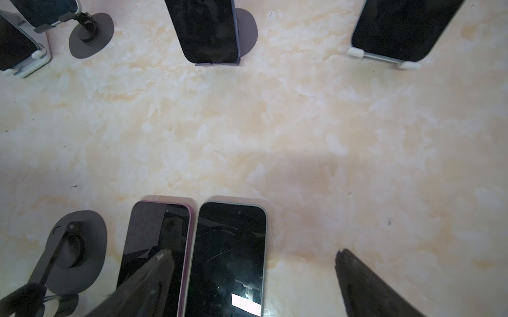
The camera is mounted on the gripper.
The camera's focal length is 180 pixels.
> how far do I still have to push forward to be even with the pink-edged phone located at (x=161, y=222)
About 77 mm
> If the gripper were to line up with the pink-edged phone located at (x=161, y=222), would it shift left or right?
Left
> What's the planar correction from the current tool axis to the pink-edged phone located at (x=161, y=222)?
Left: 93 mm and down: 52 mm
